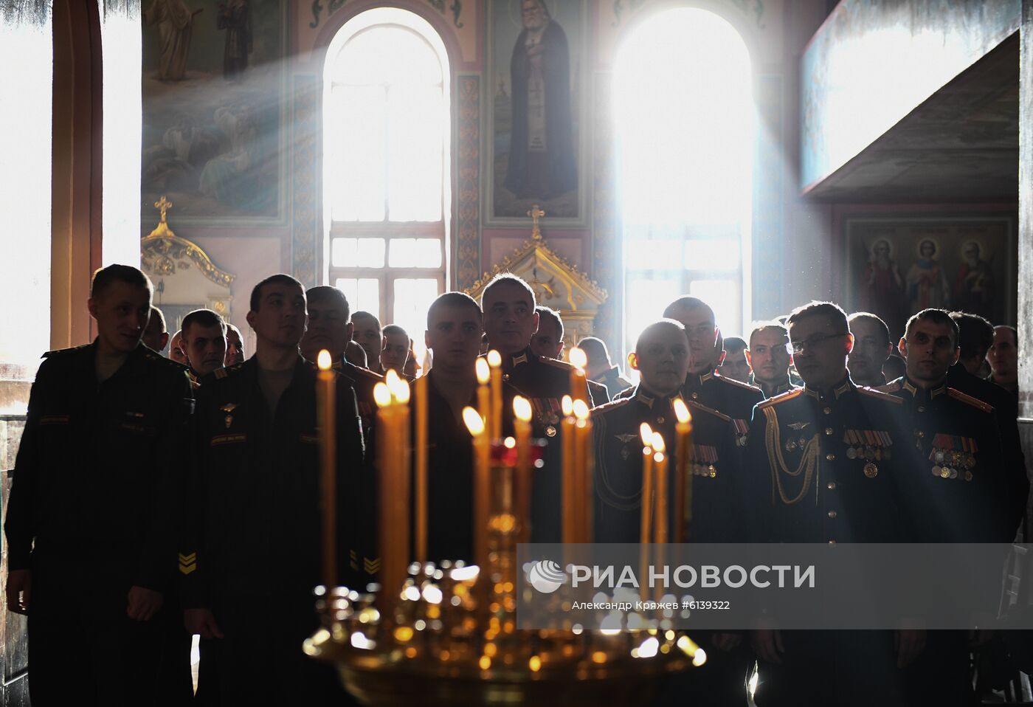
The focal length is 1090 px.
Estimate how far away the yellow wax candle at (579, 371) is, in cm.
183.3
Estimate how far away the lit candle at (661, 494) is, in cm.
173.1
